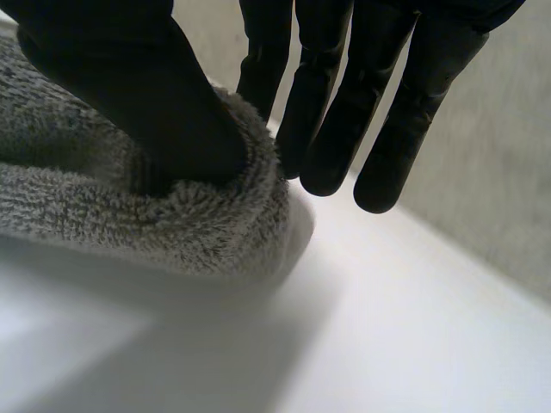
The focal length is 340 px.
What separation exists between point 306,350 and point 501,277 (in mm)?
477

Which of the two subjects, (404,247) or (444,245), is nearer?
(404,247)

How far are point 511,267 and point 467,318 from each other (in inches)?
9.58

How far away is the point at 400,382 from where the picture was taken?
0.213 metres

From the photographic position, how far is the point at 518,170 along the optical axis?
504 mm

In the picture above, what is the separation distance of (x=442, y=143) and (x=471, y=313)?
0.964ft

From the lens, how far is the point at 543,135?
480mm

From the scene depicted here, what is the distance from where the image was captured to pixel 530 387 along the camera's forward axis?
30.2 cm

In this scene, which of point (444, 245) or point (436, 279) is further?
point (444, 245)

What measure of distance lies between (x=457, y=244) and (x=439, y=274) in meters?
0.180

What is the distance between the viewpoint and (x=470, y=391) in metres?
0.250

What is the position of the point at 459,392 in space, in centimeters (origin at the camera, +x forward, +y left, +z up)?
(24.0, -13.4, -13.5)

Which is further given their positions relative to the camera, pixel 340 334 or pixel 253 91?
pixel 340 334

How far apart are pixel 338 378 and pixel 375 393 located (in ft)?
0.083

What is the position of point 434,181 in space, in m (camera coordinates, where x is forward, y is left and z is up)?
(0.569, -0.272, 0.038)

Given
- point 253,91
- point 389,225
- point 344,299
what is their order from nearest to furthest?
point 253,91 < point 344,299 < point 389,225

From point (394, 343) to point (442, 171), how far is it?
40.1 cm

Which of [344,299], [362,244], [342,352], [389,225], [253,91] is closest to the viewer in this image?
[253,91]

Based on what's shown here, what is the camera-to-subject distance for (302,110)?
14.2 centimetres

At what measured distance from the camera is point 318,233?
1.087 ft

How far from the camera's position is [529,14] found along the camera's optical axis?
456 millimetres

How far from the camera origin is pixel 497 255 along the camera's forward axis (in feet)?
1.731

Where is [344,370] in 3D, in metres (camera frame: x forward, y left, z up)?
(0.195, -0.042, -0.096)
